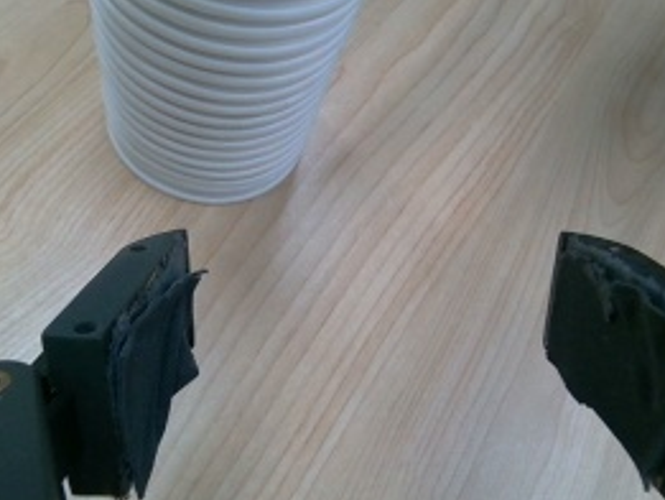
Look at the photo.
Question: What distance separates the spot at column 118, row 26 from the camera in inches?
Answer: Roughly 5.5 inches

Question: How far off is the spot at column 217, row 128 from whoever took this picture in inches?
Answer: Roughly 6.2 inches

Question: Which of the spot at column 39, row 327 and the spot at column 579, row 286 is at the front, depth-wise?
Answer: The spot at column 579, row 286

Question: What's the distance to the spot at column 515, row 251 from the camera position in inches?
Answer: Roughly 8.6 inches

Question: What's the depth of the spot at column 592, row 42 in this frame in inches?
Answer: Roughly 11.5 inches

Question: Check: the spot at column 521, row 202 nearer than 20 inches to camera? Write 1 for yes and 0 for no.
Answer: 1

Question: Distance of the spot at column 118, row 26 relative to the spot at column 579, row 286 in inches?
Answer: Roughly 4.9 inches

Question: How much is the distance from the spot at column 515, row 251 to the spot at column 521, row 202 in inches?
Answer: Roughly 0.9 inches

